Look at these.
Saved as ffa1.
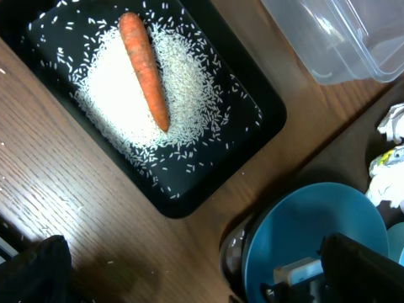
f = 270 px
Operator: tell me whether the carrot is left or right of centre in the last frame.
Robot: left
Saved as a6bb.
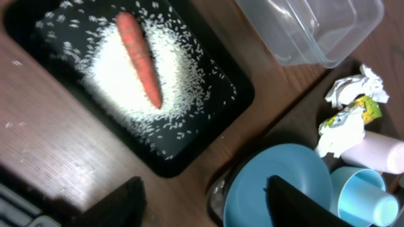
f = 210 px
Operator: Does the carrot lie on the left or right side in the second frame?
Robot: left
